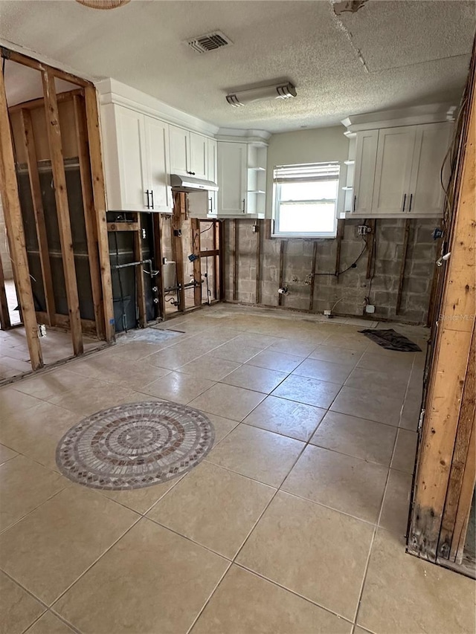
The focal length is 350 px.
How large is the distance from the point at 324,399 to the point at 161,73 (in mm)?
3409

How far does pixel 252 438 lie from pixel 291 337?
2.33 metres

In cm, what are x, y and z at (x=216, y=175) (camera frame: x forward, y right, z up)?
(552, -35, 225)

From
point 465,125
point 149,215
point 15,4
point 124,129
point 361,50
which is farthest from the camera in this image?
point 149,215

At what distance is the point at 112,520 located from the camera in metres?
1.70

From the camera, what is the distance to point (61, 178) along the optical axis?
3496 millimetres

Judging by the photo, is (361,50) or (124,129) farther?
(124,129)

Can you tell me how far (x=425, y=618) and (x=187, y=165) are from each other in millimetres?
4991

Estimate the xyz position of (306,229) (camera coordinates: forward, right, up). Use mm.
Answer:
(5648, 1102, 1421)

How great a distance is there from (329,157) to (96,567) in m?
5.45

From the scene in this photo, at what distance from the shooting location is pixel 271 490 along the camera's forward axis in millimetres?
1915

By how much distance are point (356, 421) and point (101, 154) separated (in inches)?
145

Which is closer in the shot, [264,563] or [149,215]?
[264,563]

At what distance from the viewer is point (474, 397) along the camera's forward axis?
1331 millimetres

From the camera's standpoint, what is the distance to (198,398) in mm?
2918

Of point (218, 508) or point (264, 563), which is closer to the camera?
point (264, 563)

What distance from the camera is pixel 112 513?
5.73 ft

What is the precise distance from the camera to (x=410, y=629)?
4.11 ft

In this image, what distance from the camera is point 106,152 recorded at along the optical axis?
3.82 meters

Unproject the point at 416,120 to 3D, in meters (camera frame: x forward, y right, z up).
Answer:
(4.26, 2.18, 2.40)

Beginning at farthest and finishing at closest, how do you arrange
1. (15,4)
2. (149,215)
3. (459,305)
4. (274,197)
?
1. (274,197)
2. (149,215)
3. (15,4)
4. (459,305)

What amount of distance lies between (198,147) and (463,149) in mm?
4202

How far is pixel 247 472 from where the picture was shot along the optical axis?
206 centimetres
